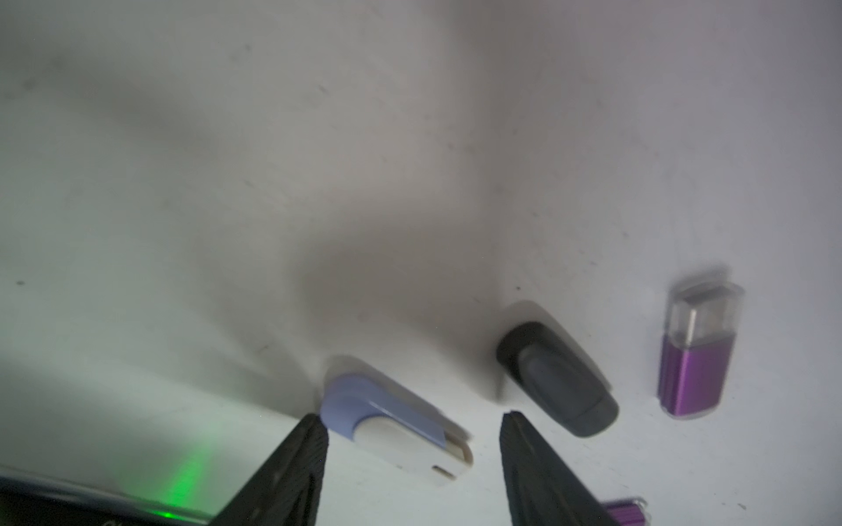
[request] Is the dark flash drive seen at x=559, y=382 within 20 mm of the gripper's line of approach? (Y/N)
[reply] N.
